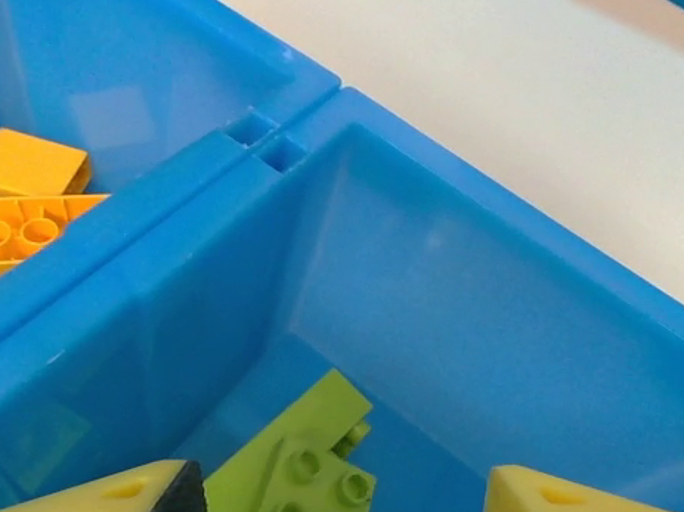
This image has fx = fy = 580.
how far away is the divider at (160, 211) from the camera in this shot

12.5 cm

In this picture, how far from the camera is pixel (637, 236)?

28.3 cm

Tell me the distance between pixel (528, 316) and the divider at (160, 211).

10.2 cm

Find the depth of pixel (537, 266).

15.2 cm

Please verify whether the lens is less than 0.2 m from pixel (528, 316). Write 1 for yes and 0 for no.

1

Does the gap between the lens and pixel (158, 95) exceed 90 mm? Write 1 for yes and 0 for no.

1

